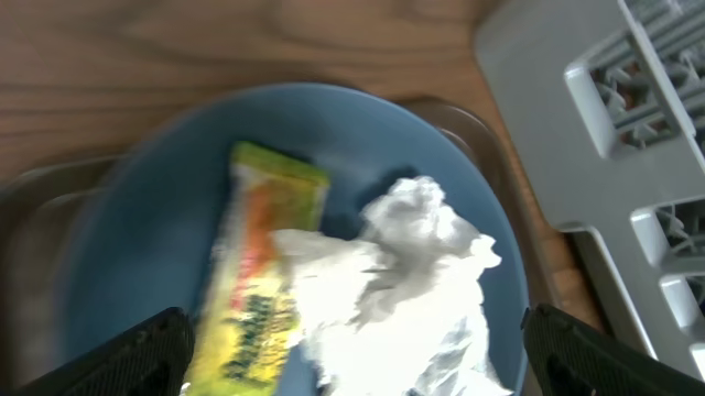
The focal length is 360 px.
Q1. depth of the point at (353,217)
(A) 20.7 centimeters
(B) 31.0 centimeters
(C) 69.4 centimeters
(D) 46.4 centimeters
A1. A

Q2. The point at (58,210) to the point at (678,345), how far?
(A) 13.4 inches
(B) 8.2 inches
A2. A

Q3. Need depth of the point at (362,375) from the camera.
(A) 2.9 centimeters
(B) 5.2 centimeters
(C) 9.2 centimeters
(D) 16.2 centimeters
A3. D

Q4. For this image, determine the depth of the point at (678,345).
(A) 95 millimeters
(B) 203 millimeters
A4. B

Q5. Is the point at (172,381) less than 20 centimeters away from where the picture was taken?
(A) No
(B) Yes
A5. B

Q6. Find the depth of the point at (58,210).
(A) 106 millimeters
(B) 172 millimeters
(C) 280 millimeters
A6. B

